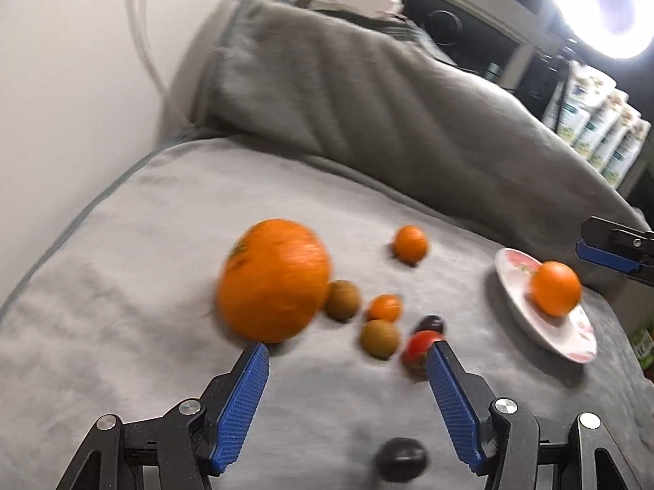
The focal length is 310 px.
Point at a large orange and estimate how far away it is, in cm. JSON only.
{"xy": [272, 289], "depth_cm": 14.7}
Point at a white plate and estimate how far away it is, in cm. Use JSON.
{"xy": [568, 335], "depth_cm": 30.2}
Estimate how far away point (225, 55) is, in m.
0.259
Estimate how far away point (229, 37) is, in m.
0.255
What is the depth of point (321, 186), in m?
0.347
